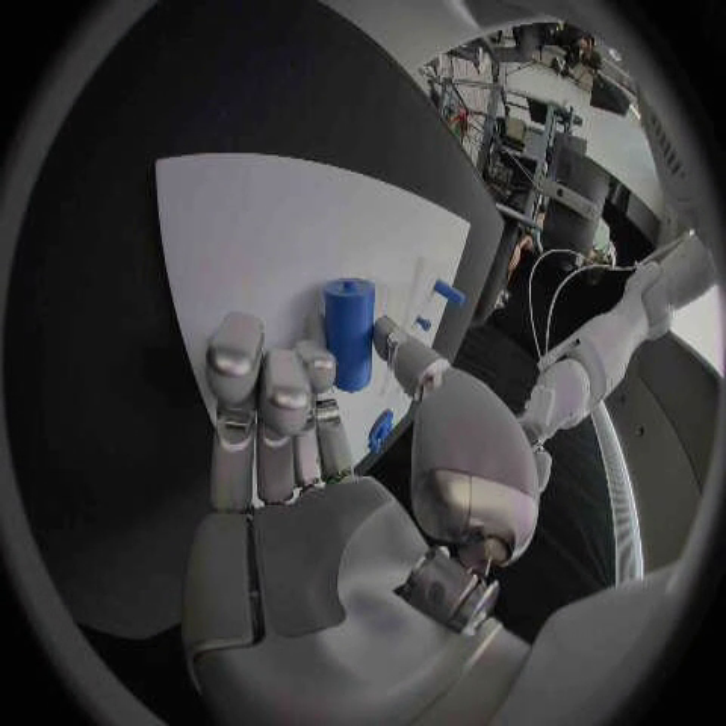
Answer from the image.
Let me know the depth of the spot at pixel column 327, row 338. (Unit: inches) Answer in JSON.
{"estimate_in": 5.6}

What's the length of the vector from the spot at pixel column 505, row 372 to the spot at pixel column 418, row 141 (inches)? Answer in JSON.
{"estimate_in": 89.1}

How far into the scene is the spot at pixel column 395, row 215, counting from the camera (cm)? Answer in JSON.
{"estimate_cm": 15.3}

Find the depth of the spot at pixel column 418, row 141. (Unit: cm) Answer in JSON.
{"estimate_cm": 12.8}

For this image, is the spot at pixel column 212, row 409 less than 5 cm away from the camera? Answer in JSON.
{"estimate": false}

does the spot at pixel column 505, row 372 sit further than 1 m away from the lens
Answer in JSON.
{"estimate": true}

